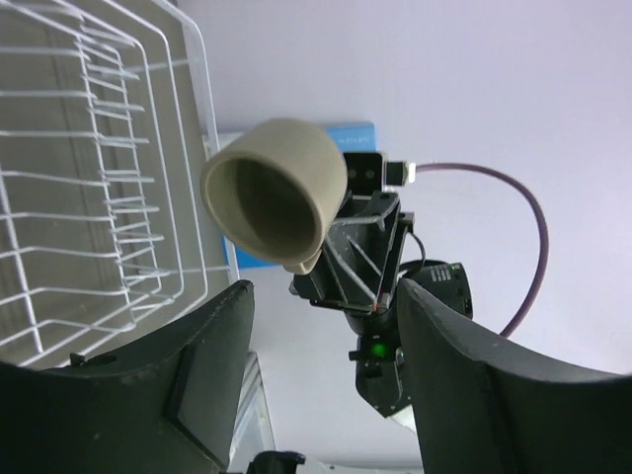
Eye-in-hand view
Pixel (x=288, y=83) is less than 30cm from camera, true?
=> No
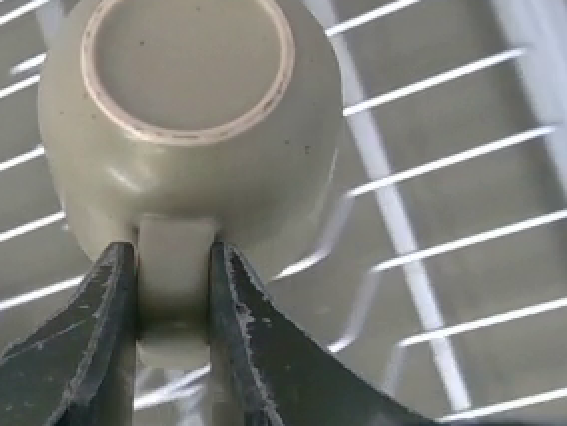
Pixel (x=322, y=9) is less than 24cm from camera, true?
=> No
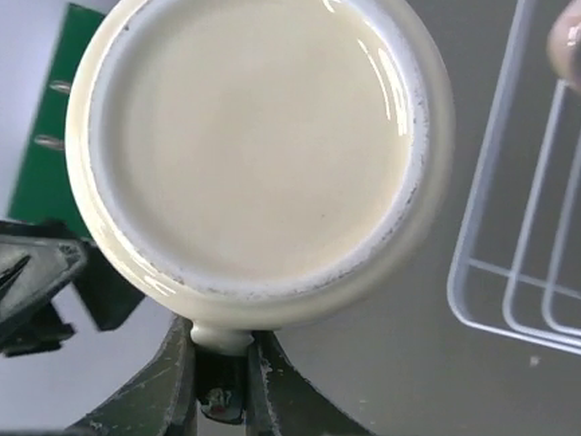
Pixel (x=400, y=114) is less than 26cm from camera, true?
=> Yes
